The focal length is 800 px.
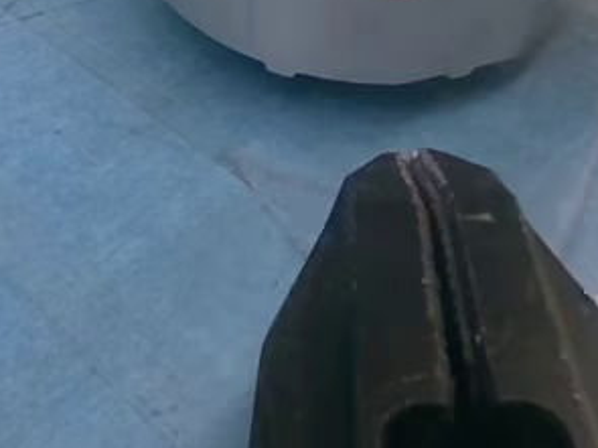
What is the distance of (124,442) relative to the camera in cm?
10.7

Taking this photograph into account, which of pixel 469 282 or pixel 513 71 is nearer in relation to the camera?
pixel 469 282

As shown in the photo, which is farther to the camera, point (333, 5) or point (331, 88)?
point (331, 88)

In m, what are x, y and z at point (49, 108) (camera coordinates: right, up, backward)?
(-0.045, 0.021, -0.145)

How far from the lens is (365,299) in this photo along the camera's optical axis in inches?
2.65

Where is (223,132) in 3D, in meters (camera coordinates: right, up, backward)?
(-0.013, 0.017, -0.144)

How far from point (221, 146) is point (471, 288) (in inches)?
3.23

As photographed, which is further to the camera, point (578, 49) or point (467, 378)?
point (578, 49)

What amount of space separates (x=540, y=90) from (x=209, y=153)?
2.74 inches

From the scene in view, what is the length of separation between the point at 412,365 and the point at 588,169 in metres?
0.099

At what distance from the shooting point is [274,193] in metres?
0.136

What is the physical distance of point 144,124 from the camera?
14.4cm

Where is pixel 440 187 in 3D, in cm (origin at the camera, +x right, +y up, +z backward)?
(1.5, 0.4, -8.3)

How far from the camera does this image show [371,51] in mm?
138

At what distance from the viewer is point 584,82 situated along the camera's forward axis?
0.164m

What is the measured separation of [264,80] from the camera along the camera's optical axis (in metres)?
0.154

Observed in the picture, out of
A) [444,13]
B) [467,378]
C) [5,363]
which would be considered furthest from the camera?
[444,13]

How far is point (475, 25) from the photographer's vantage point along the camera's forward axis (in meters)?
0.138

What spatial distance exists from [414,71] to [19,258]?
0.243 ft

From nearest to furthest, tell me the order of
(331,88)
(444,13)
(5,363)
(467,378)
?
1. (467,378)
2. (5,363)
3. (444,13)
4. (331,88)

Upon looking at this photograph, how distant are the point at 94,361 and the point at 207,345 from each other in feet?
0.051

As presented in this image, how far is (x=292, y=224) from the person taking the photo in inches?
5.21
